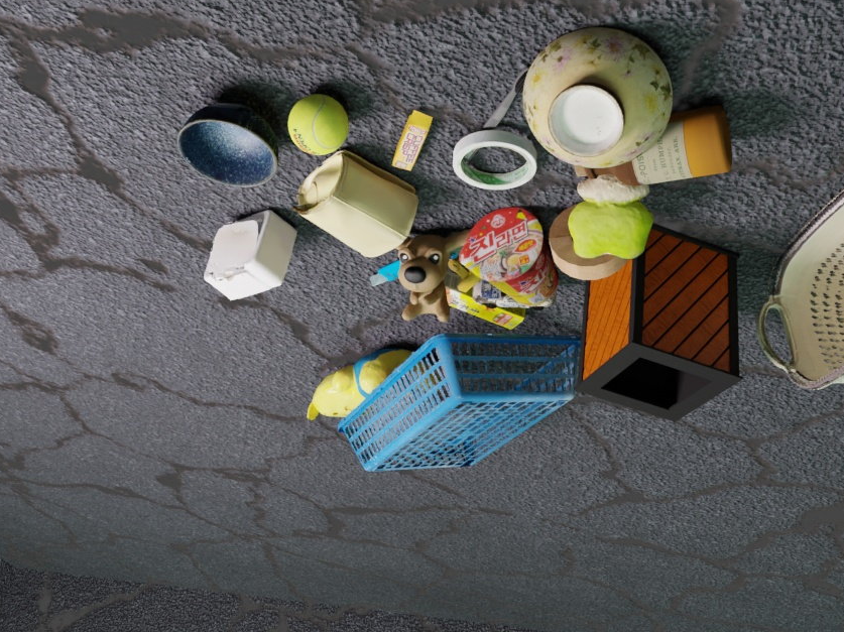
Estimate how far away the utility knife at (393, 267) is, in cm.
124.6
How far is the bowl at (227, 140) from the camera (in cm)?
104.6
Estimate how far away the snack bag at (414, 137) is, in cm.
103.8
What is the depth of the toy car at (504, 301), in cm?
122.4
